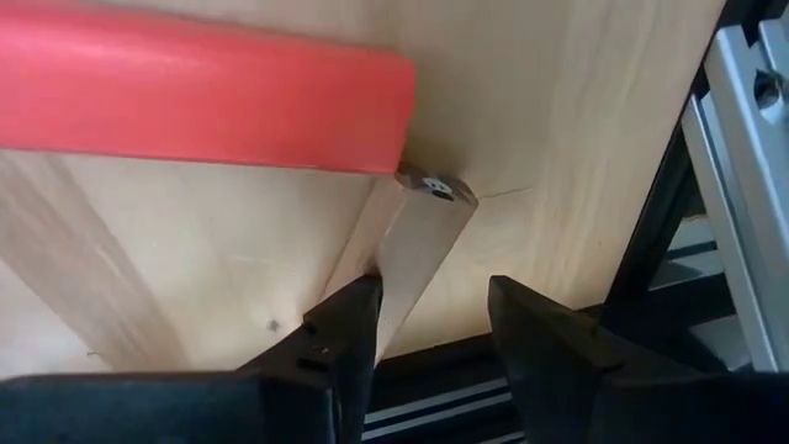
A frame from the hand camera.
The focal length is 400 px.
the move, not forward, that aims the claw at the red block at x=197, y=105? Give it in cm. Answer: 4.6 cm left / 5.1 cm up
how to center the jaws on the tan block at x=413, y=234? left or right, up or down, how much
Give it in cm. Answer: 0.6 cm left / 2.0 cm up
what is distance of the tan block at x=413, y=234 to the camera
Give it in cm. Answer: 9.9 cm
